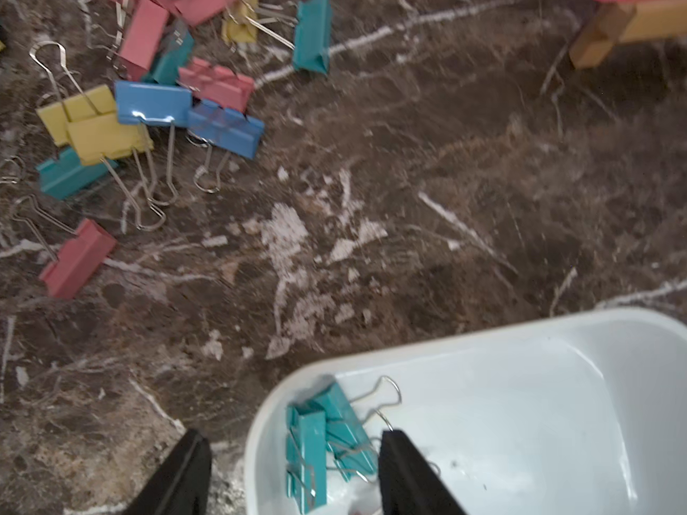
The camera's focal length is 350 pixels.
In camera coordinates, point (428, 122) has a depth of 10.9 inches.
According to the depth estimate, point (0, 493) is 8.2 inches from the camera.
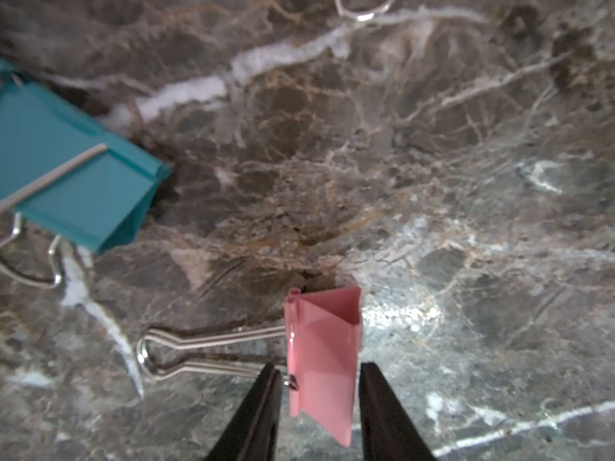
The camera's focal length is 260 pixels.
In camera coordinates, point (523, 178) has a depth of 3.1 inches.
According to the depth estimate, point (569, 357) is 4.1 inches from the camera.
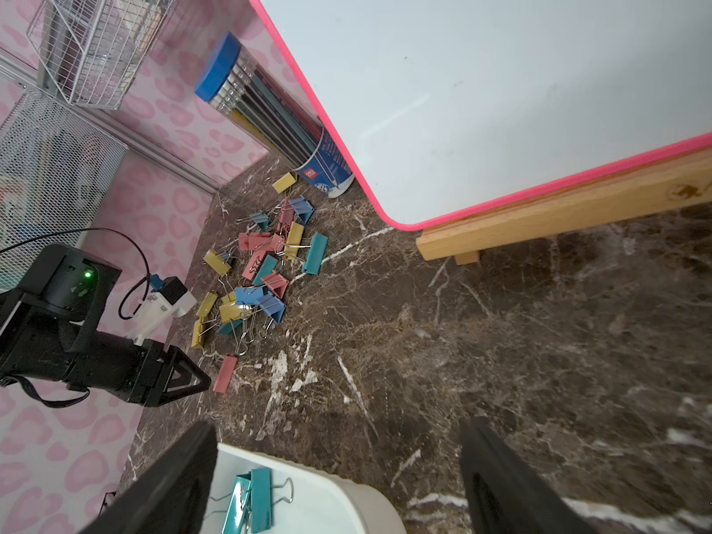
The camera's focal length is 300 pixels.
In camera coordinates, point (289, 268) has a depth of 17.5 inches.
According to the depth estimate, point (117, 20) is 14.0 inches from the camera.
